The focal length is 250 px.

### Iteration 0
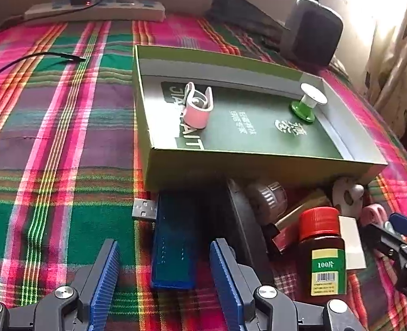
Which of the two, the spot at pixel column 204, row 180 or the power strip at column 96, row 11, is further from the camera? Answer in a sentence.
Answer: The power strip at column 96, row 11 is the more distant one.
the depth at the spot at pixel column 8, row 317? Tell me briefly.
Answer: 5.0 cm.
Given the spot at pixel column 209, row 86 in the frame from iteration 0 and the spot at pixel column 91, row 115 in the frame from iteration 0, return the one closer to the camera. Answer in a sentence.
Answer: The closer one is the spot at pixel column 91, row 115 in the frame from iteration 0.

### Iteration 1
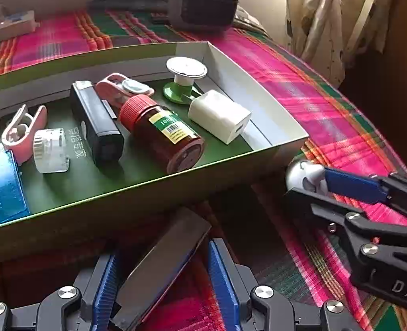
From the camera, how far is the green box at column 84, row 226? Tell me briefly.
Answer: Depth: 10.6 cm.
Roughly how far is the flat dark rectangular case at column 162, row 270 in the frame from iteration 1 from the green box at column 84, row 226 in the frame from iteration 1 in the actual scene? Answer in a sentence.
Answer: My estimate is 4.4 cm.
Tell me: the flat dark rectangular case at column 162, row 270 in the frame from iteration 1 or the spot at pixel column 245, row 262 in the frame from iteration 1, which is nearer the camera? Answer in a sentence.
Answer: The flat dark rectangular case at column 162, row 270 in the frame from iteration 1 is nearer.

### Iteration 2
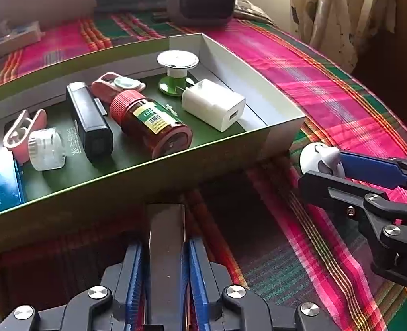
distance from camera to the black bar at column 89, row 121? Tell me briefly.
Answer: Roughly 14.0 cm from the viewpoint.
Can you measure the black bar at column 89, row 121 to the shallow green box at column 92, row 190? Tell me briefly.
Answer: 5.5 cm or so.
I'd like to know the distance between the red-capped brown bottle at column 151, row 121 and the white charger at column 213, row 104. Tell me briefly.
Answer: Approximately 5.5 cm.
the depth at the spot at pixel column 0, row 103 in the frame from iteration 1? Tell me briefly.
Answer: About 15.4 cm from the camera.
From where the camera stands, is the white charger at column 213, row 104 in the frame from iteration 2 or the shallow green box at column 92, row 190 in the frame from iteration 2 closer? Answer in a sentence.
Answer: The shallow green box is nearer.
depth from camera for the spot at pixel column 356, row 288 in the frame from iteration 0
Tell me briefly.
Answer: 14.4 cm.
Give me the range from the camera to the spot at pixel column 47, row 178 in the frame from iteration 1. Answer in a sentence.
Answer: The depth is 13.2 cm.
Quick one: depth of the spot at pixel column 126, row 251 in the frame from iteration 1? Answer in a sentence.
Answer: It's about 12.1 cm away.
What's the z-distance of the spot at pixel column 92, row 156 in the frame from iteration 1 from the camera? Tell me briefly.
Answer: 14.5 cm from the camera.
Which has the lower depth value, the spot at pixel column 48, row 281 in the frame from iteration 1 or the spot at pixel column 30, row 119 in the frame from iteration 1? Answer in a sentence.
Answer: It looks like the spot at pixel column 48, row 281 in the frame from iteration 1 is nearer.
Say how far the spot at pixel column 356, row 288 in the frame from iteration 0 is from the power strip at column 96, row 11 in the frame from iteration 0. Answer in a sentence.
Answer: I get 50.8 cm.
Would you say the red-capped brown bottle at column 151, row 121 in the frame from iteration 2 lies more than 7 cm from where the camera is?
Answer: yes
